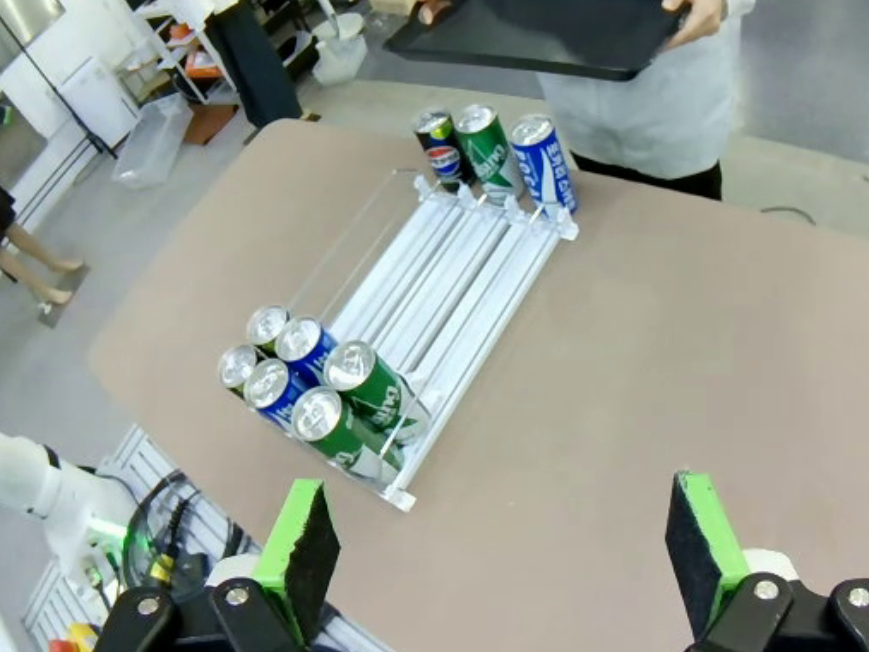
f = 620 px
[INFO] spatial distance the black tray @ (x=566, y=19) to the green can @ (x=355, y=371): 19.9 inches
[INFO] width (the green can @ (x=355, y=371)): 2.0 inches
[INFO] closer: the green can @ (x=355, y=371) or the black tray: The green can
